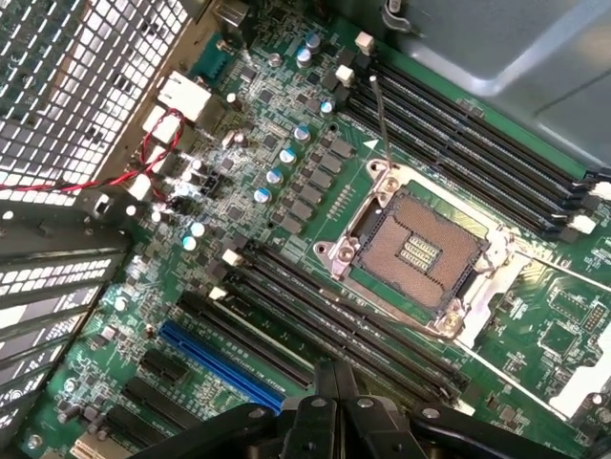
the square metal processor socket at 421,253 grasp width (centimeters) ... 6
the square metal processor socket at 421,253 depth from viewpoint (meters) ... 0.21
